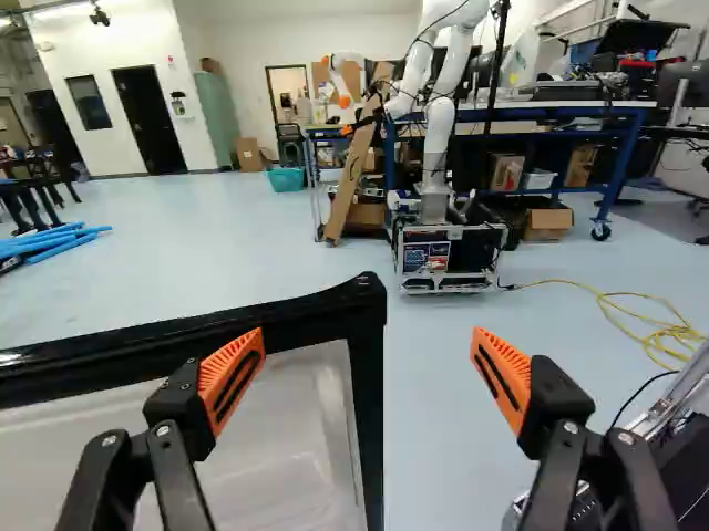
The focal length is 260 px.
**Question:** What's the camera depth reading for the surface at (243, 236)?
A. 1.5 m B. 0.5 m C. 0.9 m D. 2.5 m
**Answer:** D

**Question:** Let me know the depth of the surface at (211, 85).
A. 18.3 m B. 2.6 m C. 9.6 m D. 5.0 m
**Answer:** D

**Question:** How far back from the lens is the surface at (634, 68)?
A. 5.3 m B. 2.9 m C. 0.9 m D. 1.6 m
**Answer:** B

**Question:** Say the depth of the surface at (308, 28).
A. 5.0 m B. 2.0 m C. 3.2 m
**Answer:** A

**Question:** What's the as-the-crow-flies distance from the surface at (634, 68) to the surface at (226, 76)?
A. 14.0 m B. 6.6 m
**Answer:** B

**Question:** The surface at (318, 32) — depth?
A. 2.5 m B. 5.0 m C. 10.2 m D. 1.2 m
**Answer:** B

**Question:** The surface at (540, 219) — depth?
A. 1.3 m B. 2.1 m
**Answer:** B

